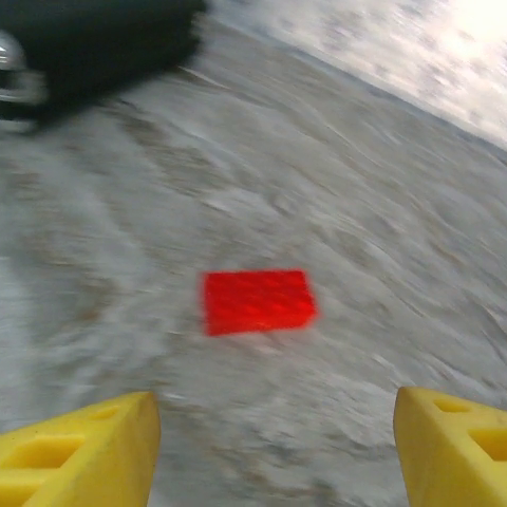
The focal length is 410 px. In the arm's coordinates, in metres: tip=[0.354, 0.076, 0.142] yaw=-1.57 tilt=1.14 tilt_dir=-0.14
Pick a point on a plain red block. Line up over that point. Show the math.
Plain red block: pixel (256, 301)
Spot straight below the gripper: (200, 497)
Error right in the image ≈ 0.019 m
Error up in the image ≈ 0.094 m
Image right, in the arm's axes = (cos(yaw), sin(yaw)) = (cos(-1.57), sin(-1.57)) = (0.001, -1.000)
Image up, in the arm's axes = (-sin(yaw), cos(yaw)) = (1.000, 0.001)
Move = error right × image right + error up × image up = 0.019 × (0.001, -1.000) + 0.094 × (1.000, 0.001) = (0.094, -0.019) m
New position = tip + move = (0.354, 0.076) + (0.094, -0.019) = (0.448, 0.057) m
Length of the move = √(0.094² + (-0.019)²) = 0.096 m
Lined up before moving (within 0.02 m)? 0.096 ≥ 0.02, so no
